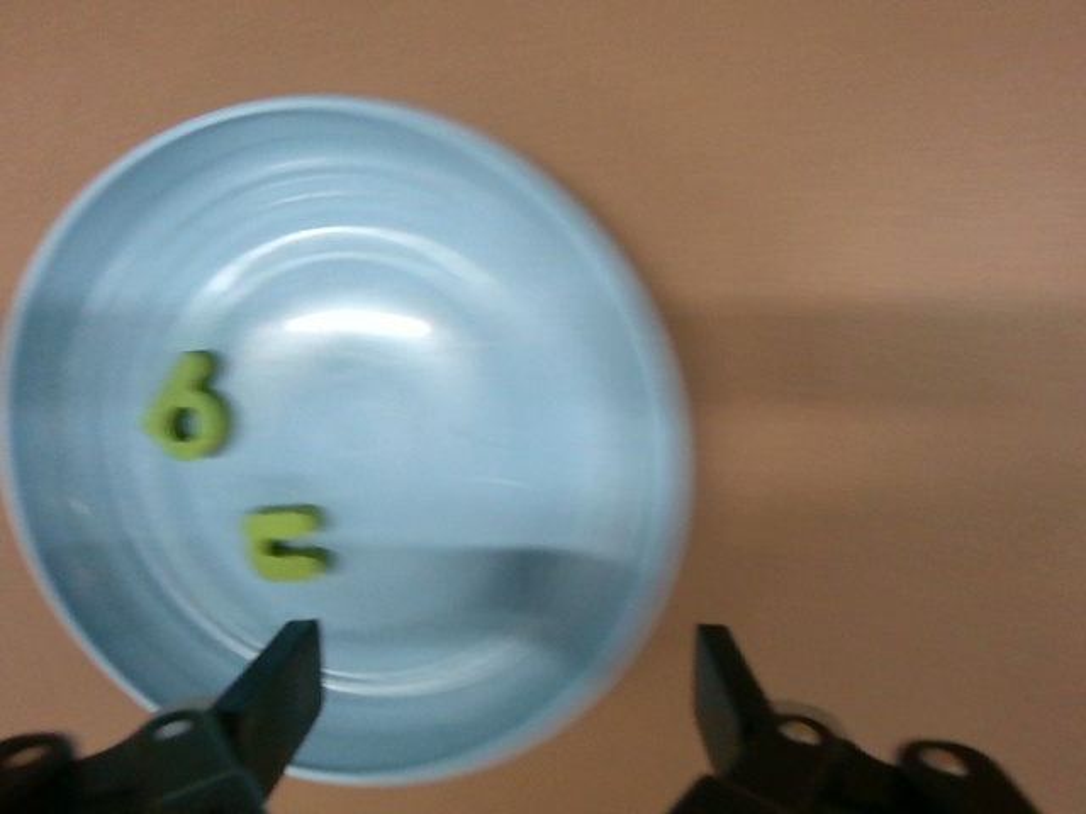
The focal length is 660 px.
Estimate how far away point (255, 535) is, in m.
0.207
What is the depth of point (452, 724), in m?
0.205
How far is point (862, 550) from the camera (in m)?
0.205
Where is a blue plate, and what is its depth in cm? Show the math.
Position in the image: (443, 373)
Opposite edges: (347, 99), (347, 780)
Apparent span = 780 - 99 = 681 px
Actual span ≈ 19.6 cm
Depth = focal length × actual span / apparent span = 660 × 19.6 / 681 = 19.0 cm
